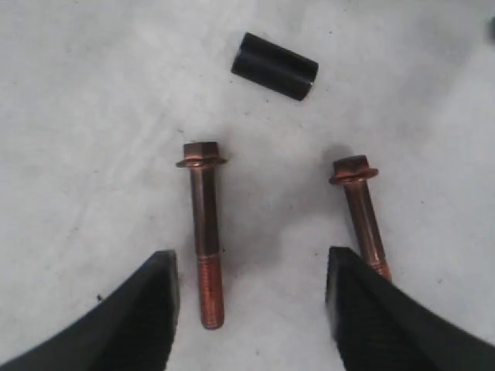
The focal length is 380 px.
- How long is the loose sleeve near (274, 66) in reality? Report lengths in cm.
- 3.3 centimetres.
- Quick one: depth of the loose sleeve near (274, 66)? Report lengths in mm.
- 154 millimetres.
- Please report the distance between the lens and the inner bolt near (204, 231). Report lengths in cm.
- 14.3 centimetres.
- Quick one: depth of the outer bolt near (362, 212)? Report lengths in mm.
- 155 millimetres.
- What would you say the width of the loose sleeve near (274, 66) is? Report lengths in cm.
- 1.7 centimetres.
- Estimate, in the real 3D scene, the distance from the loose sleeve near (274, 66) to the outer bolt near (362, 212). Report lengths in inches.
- 2.7 inches.
